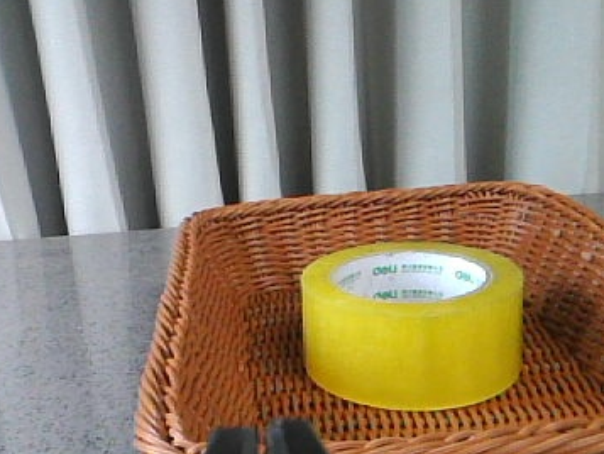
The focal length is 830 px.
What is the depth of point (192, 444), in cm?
27.3
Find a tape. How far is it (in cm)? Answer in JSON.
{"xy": [413, 324], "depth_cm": 37.6}
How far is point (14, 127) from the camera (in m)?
0.767
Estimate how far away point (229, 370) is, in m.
0.413
